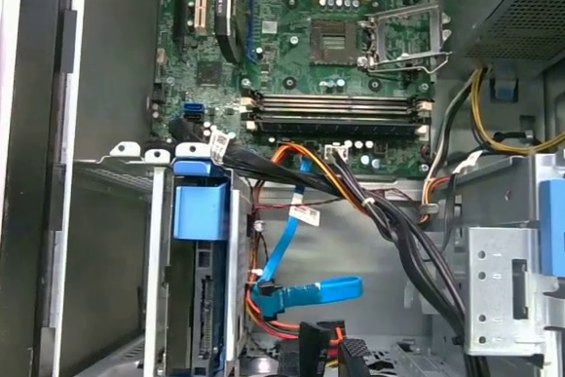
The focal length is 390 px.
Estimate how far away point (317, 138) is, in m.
0.330
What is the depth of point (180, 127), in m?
0.282
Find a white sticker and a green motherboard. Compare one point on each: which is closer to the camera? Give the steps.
White sticker: at (305, 213), depth ≈ 28.7 cm
Green motherboard: at (299, 18), depth ≈ 34.4 cm
Compare the depths: 28.7 < 34.4
Closer: white sticker
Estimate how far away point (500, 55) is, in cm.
30.6
